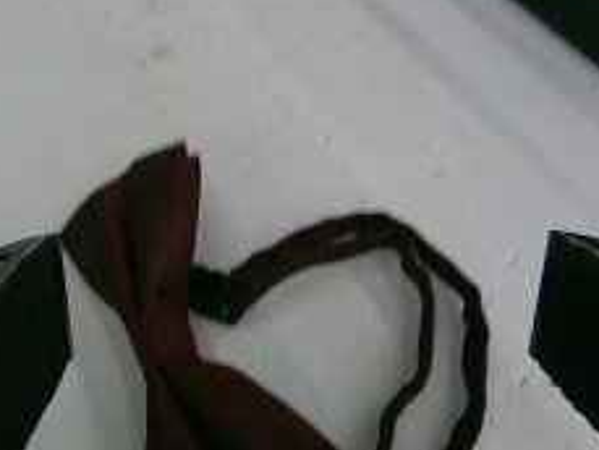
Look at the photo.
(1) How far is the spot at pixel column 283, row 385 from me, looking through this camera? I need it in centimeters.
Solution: 17.7 centimeters or so.
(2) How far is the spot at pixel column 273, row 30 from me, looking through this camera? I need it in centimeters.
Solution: 25.8 centimeters or so.
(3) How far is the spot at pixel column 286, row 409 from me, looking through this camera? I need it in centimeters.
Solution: 16.6 centimeters or so.
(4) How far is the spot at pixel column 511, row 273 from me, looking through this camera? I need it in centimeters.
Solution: 20.5 centimeters or so.
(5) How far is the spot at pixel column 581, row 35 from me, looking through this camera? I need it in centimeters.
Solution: 25.9 centimeters or so.
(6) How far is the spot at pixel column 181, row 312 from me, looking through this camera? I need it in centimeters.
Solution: 18.0 centimeters or so.
